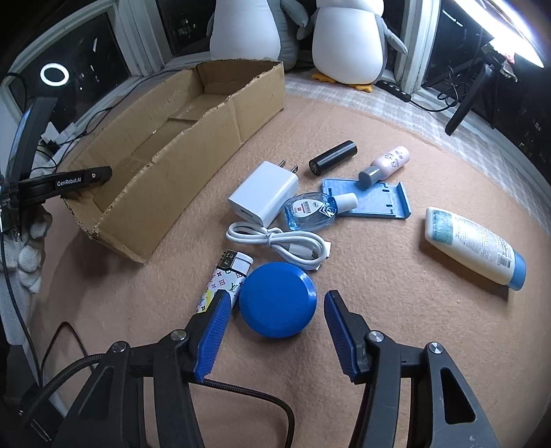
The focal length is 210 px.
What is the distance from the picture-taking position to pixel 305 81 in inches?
11.29

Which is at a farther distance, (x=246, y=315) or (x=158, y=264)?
(x=158, y=264)

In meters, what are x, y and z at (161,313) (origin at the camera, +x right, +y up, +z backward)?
(-0.090, -0.058, -0.141)

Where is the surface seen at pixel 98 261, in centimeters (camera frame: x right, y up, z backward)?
(-18.6, -2.3, -16.4)

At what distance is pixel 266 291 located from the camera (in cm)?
13.1

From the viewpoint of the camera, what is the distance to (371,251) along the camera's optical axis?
0.152 meters

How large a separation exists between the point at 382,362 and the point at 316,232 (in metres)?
0.114

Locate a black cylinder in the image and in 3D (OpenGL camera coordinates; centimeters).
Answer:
[332, 159], at (5.0, 7.2, -17.7)

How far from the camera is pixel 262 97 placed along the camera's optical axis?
0.604 feet

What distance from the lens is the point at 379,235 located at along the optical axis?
0.515ft

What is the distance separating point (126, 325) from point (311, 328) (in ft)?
0.498

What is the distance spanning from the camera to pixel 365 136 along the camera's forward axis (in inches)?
8.26

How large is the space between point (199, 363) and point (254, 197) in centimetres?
11.7

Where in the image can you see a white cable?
(286, 246)

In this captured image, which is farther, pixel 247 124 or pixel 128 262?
pixel 247 124

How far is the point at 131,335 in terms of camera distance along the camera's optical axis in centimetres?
13.3

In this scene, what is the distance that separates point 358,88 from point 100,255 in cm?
42.7

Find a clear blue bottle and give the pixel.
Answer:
(312,210)

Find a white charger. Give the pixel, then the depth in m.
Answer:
(265, 193), 0.153 m

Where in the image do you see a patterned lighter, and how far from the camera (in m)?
[224, 281], 0.140 m

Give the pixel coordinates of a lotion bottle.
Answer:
(475, 246)

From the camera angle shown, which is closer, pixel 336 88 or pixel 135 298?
pixel 135 298

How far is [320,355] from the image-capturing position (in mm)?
124
